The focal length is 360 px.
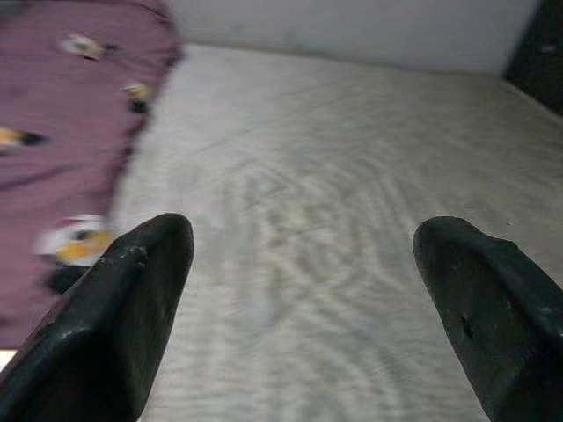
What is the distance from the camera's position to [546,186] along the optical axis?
78.3cm

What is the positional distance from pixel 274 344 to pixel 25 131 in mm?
589

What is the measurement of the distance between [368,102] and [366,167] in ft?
1.14

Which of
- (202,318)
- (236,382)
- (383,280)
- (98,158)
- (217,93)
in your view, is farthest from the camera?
(217,93)

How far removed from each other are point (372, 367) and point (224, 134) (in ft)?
1.78

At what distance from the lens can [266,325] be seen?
0.43m

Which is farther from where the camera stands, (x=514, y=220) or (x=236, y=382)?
(x=514, y=220)

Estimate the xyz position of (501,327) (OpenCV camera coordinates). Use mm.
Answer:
(40, 21, 65)

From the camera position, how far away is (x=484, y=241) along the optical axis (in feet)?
0.25

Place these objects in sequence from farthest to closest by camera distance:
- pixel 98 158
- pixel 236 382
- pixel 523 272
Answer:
pixel 98 158
pixel 236 382
pixel 523 272

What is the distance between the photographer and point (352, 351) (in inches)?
16.42

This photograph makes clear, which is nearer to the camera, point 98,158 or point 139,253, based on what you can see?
point 139,253

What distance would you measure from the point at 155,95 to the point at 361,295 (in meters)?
0.67

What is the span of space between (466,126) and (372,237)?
1.963ft

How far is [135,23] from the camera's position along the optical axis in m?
1.03

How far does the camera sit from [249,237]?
539mm

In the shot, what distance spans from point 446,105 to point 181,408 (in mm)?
1049

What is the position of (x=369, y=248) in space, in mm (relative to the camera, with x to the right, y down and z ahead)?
(131, 57, 553)

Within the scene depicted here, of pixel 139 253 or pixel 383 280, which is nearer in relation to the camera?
pixel 139 253

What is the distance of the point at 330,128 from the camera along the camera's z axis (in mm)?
848

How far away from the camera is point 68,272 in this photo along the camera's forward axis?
1.407ft

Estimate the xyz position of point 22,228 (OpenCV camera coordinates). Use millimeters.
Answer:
(-345, 22, 468)

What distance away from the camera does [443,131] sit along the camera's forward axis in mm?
922
